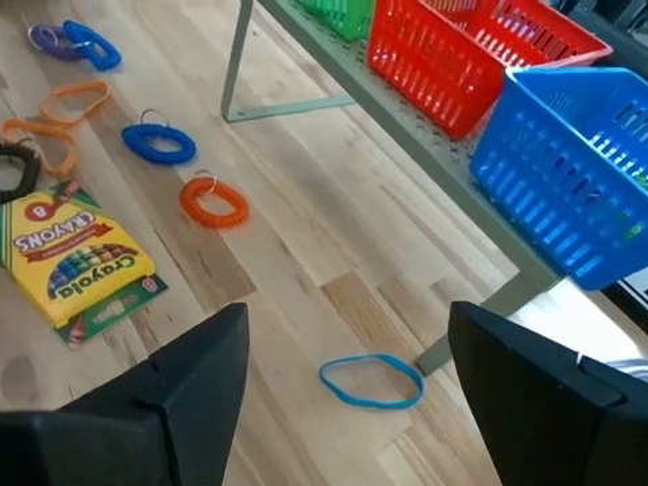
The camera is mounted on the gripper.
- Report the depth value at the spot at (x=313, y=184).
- Roughly 16.6 inches from the viewpoint.
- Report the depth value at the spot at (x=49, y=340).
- Roughly 10.1 inches from the viewpoint.
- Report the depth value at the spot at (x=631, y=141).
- Roughly 11.5 inches from the viewpoint.
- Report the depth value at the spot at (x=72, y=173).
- Roughly 13.3 inches from the viewpoint.
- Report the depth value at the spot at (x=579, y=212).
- Roughly 7.9 inches from the viewpoint.
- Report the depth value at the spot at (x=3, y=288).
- Roughly 10.5 inches from the viewpoint.
